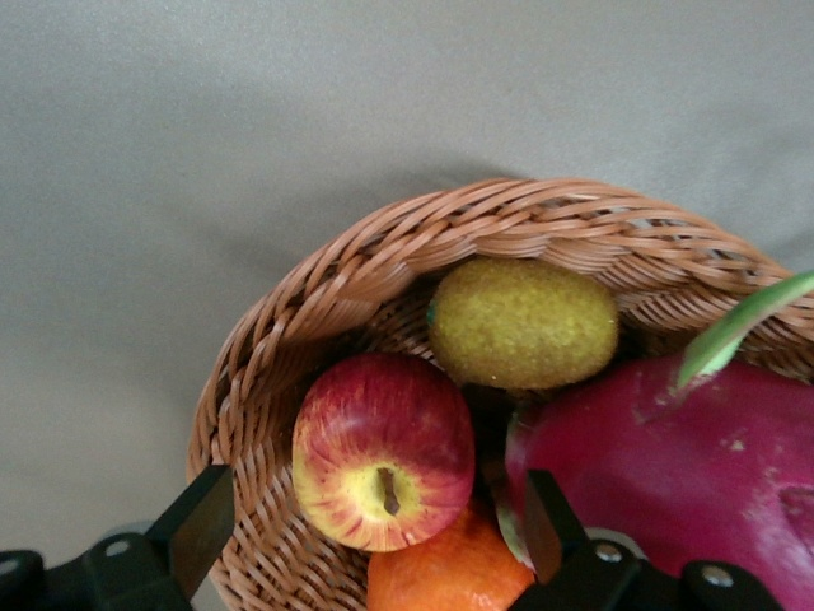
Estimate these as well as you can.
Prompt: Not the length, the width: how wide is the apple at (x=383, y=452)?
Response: 6.3 cm

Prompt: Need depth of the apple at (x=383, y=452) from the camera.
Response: 16.2 cm

